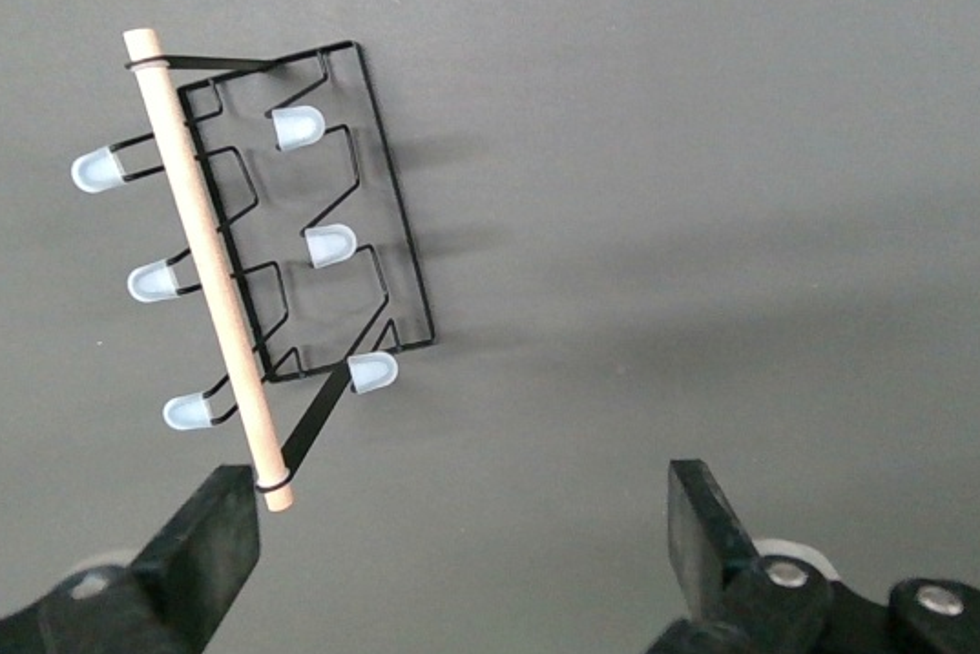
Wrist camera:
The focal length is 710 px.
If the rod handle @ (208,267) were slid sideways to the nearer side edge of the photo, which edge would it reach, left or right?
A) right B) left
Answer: B) left
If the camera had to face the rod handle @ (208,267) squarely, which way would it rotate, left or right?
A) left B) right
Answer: A) left
